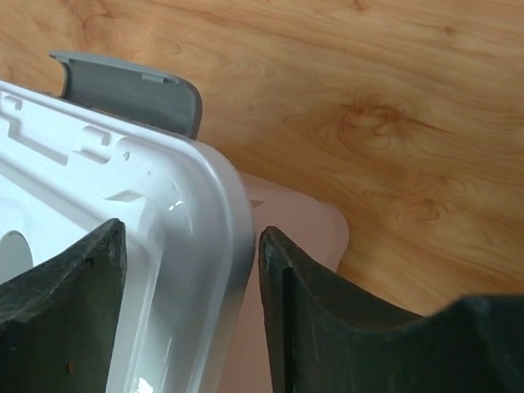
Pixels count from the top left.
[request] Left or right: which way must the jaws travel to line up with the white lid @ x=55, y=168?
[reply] Left
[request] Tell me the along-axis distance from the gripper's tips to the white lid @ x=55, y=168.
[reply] 36 millimetres
